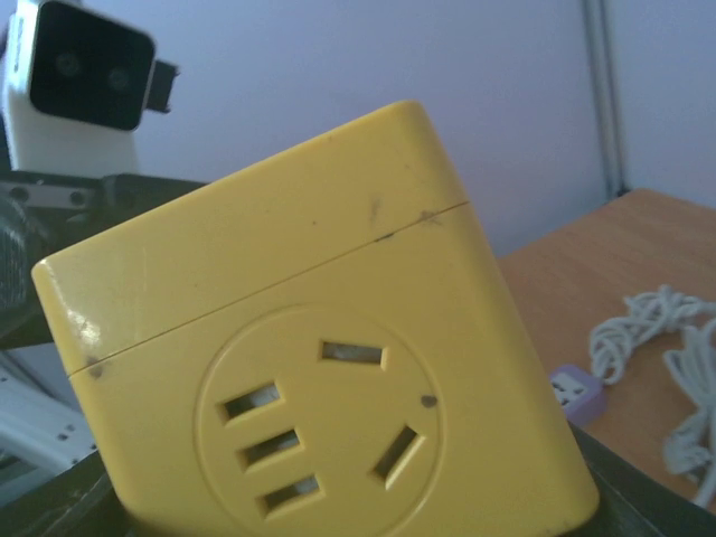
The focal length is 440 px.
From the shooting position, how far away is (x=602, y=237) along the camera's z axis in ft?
2.167

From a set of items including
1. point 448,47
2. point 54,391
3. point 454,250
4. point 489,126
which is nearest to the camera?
point 454,250

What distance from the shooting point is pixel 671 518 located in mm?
52

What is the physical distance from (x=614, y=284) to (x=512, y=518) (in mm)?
606

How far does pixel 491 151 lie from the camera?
703 mm

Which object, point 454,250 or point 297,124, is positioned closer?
point 454,250

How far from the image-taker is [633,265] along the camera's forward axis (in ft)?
1.921

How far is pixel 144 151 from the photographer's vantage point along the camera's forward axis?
1.936 ft

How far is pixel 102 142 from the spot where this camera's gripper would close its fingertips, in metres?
0.165

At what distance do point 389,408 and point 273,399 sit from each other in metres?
0.015

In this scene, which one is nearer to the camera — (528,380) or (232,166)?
(528,380)

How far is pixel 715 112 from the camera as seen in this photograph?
550 mm

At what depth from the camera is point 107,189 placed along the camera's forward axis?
18.1 centimetres

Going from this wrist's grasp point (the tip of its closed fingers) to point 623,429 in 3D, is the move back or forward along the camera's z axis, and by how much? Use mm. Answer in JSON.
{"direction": "forward", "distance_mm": 320}

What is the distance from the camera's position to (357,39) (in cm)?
59.3

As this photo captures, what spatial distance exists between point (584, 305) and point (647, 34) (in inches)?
14.85

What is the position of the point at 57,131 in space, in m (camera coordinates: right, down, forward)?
(-0.119, -0.054, 0.174)

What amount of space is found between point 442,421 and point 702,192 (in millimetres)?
760

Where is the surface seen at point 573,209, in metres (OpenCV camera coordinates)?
(0.391, -0.099, 0.782)

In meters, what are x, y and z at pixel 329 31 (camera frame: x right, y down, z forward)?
(-0.034, -0.311, 0.582)

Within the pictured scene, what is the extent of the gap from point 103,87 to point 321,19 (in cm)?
47.4

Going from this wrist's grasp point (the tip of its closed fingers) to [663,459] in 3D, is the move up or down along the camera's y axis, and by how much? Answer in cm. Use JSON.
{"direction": "down", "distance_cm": 13.6}

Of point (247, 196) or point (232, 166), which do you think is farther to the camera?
point (232, 166)

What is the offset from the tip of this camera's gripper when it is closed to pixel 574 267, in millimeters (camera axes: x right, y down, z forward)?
(315, -30, 533)

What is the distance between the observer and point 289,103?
606mm

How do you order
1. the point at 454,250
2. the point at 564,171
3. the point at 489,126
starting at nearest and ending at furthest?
1. the point at 454,250
2. the point at 489,126
3. the point at 564,171

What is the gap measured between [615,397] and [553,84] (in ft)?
1.576
